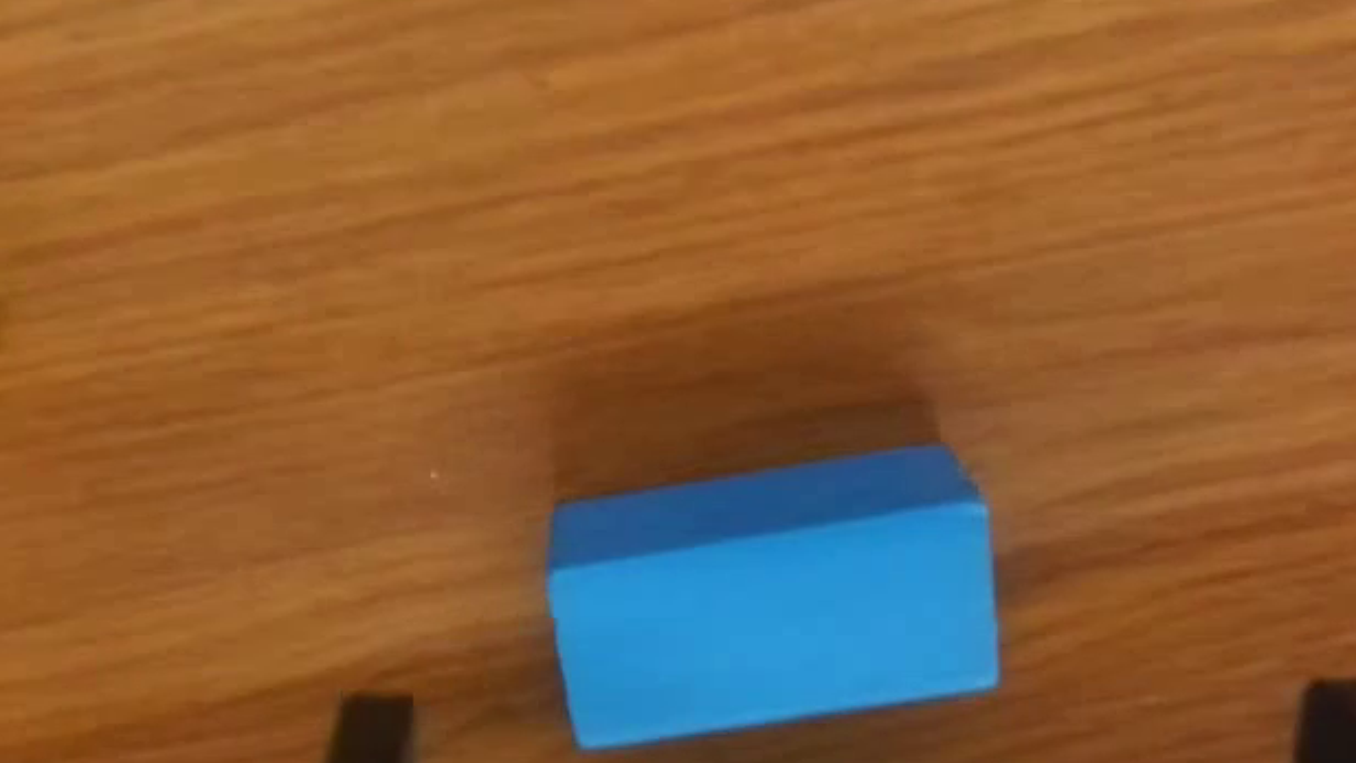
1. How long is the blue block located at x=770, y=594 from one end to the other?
6cm
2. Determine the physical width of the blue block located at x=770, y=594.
4cm
